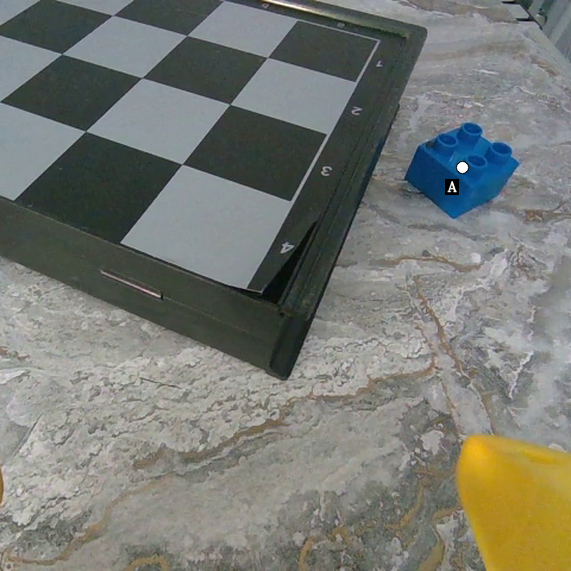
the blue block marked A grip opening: 4.0 cm.
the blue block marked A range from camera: 19.9 cm.
